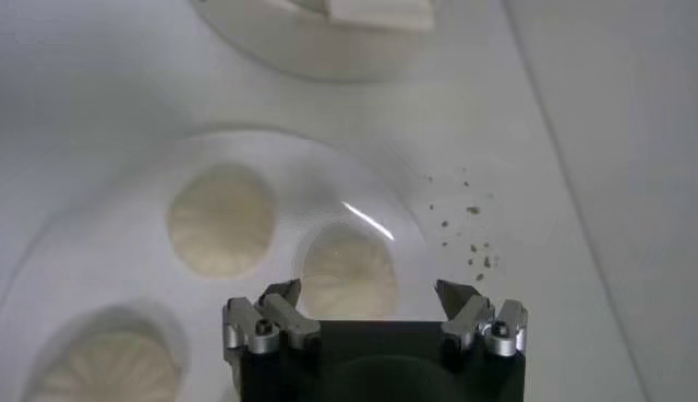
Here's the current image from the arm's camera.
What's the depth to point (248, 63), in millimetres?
Roughly 329 millimetres from the viewpoint.
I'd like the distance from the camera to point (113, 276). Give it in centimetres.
Depth: 25.3 centimetres.
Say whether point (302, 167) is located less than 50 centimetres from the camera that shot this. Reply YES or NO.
YES
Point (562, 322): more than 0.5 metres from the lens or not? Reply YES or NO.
NO
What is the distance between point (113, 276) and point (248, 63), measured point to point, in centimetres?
roughly 21.0 centimetres
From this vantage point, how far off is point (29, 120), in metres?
Depth: 0.271 metres.
